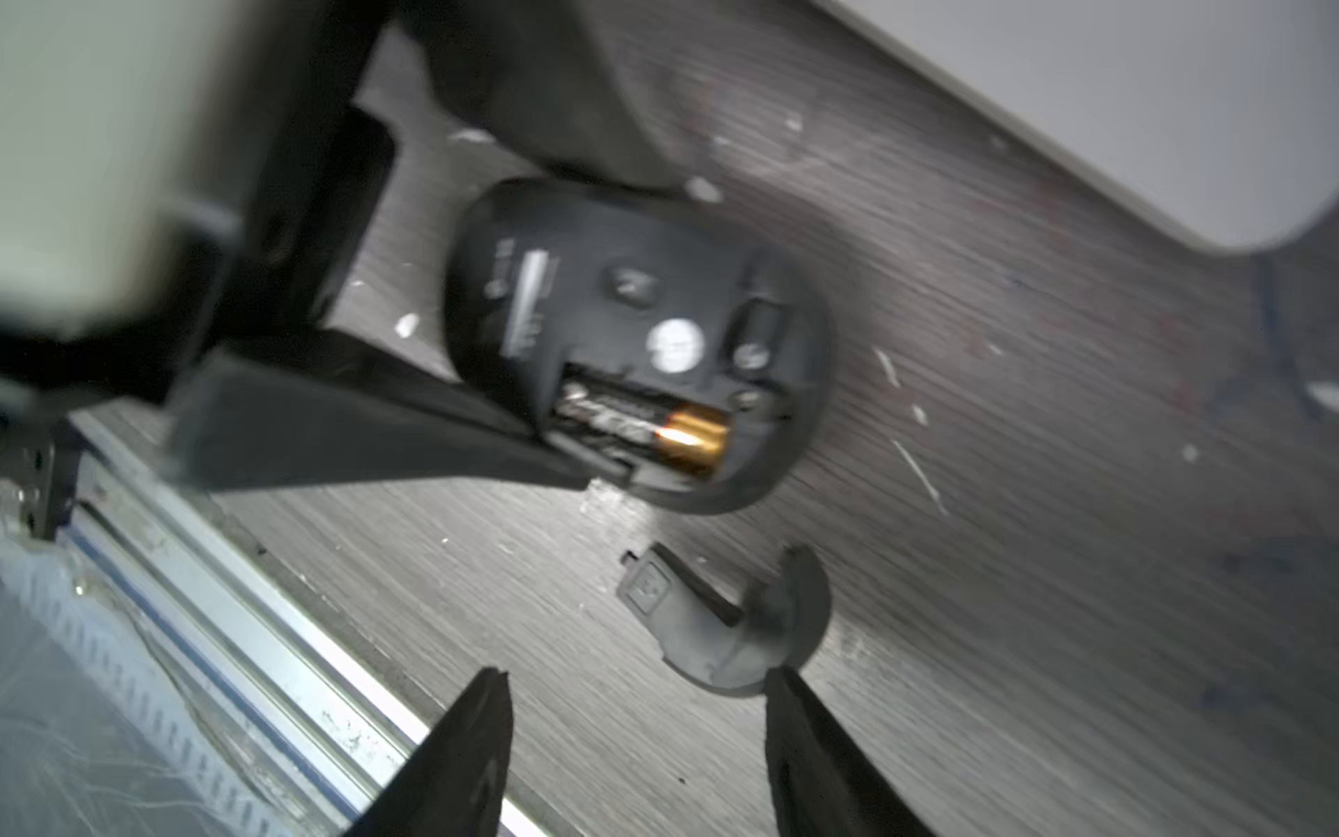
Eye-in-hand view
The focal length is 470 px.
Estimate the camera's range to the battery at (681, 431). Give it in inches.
The depth is 3.9 in.
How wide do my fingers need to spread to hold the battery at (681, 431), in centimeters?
It measures about 1.1 cm.
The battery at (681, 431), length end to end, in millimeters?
38 mm end to end.
